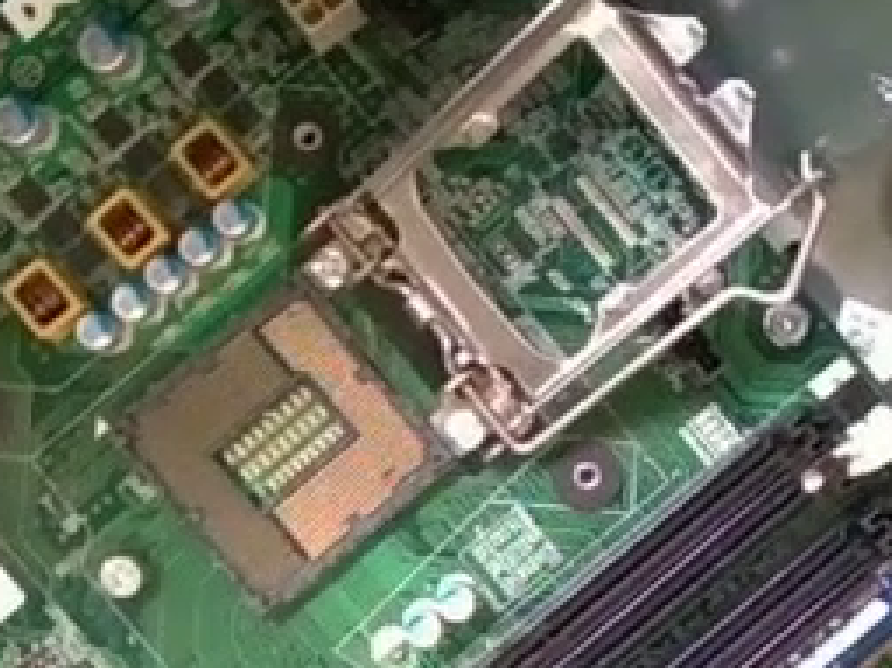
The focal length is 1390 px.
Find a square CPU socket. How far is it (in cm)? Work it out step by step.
Position in the image: (281, 442)
Edge pixels: (206, 356), (362, 540)
Size in the image = √((362 - 206)² + (540 - 356)²) = 241 px
Actual size ≈ 4.1 cm
Distance = focal length × actual size / size in the image = 1390 × 4.1 / 241 = 23.6 cm
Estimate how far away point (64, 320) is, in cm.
22.7
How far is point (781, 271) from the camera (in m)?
0.226
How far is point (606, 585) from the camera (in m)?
0.235
